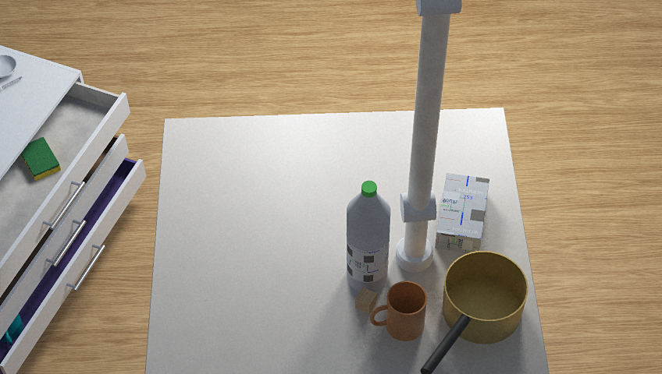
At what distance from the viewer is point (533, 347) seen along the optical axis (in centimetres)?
231.3

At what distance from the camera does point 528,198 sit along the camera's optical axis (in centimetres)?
347.8

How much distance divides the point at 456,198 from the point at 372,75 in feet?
4.562

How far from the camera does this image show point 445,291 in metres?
2.288

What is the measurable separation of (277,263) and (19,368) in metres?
1.069

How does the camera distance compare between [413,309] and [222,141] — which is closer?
[413,309]

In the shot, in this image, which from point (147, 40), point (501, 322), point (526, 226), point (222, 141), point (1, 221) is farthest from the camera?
point (147, 40)

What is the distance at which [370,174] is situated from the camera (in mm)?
2598

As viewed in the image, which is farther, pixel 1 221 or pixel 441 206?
pixel 1 221

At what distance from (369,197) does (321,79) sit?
65.43 inches

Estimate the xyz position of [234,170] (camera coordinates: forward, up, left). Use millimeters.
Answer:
(2610, 39, 222)

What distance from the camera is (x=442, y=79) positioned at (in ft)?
6.458

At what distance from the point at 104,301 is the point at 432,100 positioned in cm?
159.0

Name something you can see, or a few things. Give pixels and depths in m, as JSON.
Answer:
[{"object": "box", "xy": [462, 213], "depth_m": 2.453}, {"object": "mug", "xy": [403, 303], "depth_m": 2.357}]

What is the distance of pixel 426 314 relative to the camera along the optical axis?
236.5 centimetres

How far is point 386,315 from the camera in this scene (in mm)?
2306

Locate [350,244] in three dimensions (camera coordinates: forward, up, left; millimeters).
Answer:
(2288, -116, -40)

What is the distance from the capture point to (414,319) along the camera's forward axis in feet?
7.430
